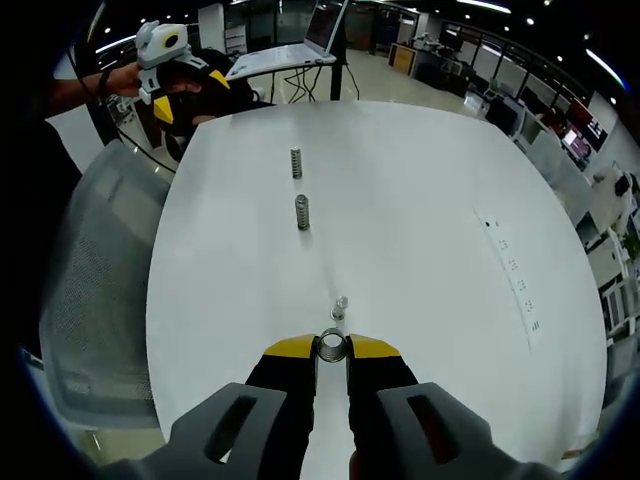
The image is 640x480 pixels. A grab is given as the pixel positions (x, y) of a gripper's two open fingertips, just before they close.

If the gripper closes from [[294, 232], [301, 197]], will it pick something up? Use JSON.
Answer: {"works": true}

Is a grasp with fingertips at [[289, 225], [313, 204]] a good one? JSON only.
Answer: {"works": true}

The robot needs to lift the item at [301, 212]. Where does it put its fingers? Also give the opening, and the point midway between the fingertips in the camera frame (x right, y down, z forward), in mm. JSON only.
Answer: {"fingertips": [[288, 216], [317, 213]], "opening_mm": 37, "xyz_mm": [-32, -37, 262]}

